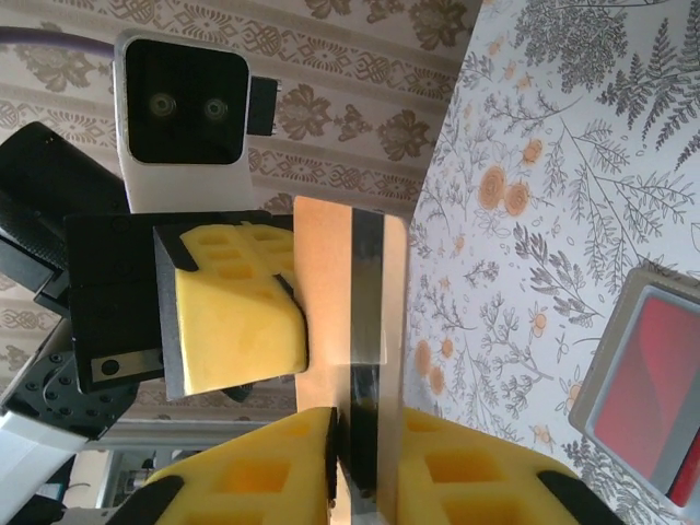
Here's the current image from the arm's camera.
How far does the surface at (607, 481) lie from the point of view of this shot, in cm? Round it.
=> Approx. 24 cm.
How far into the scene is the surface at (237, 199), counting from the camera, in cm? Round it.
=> Approx. 18 cm.
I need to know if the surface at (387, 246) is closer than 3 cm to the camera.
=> No.
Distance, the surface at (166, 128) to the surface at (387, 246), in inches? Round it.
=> Approx. 5 in.
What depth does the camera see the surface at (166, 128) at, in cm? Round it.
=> Approx. 15 cm.
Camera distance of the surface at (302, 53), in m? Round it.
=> Approx. 0.50 m.
